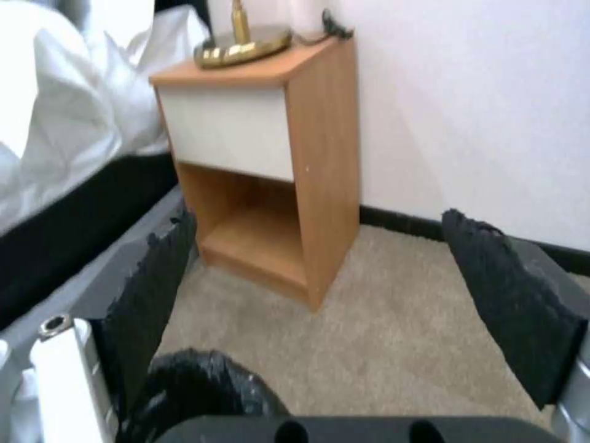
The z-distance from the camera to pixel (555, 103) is 24.1 inches.
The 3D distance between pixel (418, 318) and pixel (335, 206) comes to 11.2 inches.
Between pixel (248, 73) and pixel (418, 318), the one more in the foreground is pixel (248, 73).
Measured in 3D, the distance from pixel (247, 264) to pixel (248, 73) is 15.8 inches.
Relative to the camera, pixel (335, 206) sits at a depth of 30.7 inches.
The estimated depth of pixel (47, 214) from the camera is 23.8 inches.
